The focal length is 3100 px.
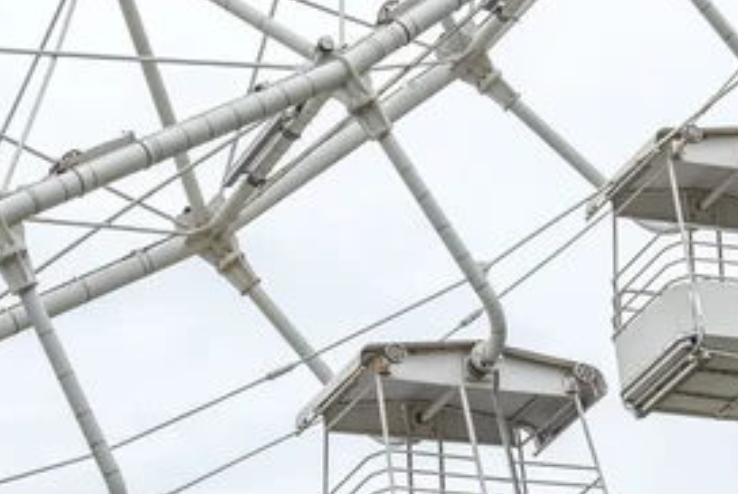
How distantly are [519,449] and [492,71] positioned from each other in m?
3.50

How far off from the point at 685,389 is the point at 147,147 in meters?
4.46

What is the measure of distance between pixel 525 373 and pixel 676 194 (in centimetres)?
178

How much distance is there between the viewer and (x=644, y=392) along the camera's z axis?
22841 mm

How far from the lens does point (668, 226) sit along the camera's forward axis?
80.1 feet

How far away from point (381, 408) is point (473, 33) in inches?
171

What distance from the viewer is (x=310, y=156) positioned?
80.3 feet

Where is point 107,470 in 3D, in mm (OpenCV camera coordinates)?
(-1756, 1502, 20754)

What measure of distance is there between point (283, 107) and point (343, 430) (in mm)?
2756

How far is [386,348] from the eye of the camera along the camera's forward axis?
22545mm

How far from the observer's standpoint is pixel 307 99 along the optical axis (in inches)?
858

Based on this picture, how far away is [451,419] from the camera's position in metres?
23.5

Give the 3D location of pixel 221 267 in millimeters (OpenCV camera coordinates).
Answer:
(-1171, 160, 24592)

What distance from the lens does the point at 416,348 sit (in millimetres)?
22745

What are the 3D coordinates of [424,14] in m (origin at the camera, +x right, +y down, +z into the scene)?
(0.39, -1.62, 21.88)

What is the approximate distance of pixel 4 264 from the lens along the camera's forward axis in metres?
20.9

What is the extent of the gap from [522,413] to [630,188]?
1941 mm

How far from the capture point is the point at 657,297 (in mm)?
22808
